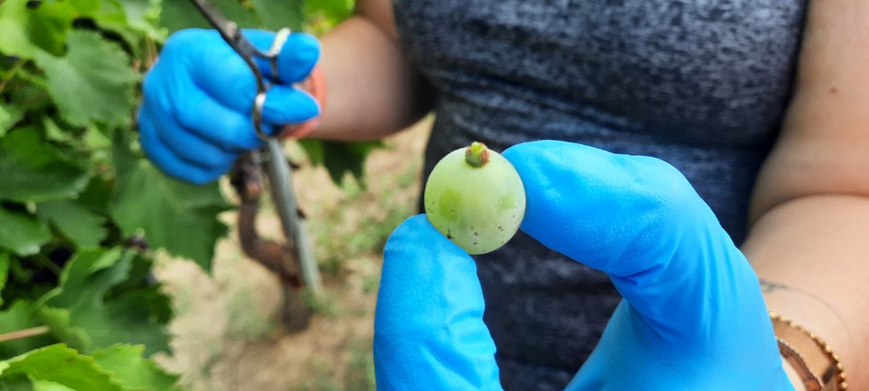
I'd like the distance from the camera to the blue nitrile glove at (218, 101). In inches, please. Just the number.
19.4
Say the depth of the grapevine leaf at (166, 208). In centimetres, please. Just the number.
51.4
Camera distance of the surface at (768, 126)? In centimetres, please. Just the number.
45.3
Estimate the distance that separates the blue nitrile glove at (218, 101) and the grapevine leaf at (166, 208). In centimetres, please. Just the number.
6.8
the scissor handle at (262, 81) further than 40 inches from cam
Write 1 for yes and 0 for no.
0
